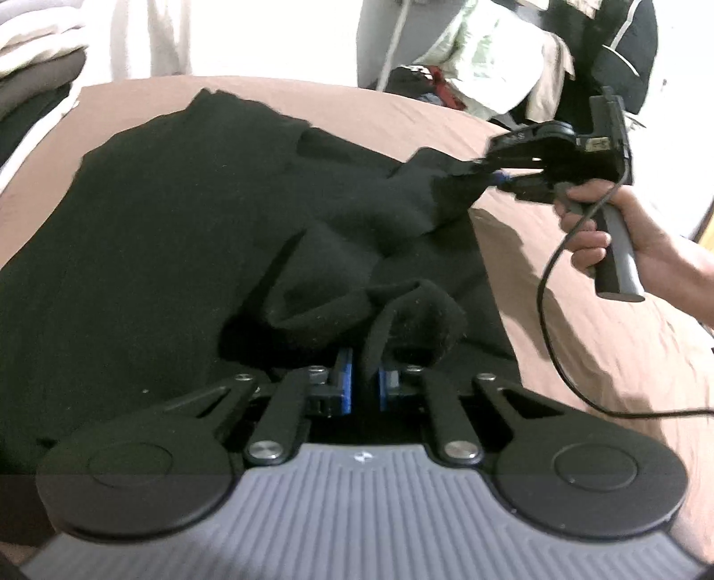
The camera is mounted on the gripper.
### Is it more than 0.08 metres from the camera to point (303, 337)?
yes

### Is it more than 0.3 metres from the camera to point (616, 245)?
no

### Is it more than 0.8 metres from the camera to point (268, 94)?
no

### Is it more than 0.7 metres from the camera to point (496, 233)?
no

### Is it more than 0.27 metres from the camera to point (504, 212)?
yes

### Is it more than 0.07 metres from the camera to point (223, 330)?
yes

